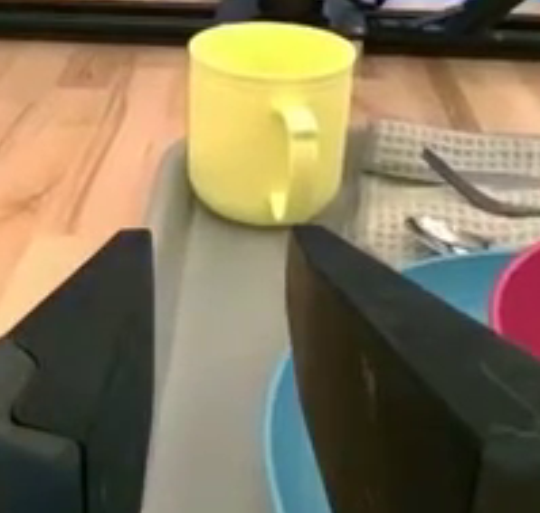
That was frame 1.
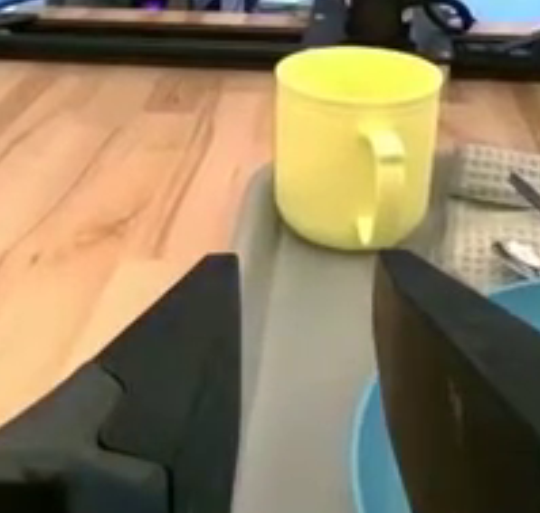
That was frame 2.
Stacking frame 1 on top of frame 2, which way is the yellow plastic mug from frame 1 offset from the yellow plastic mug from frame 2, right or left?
left
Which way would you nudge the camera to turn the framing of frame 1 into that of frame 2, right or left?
left
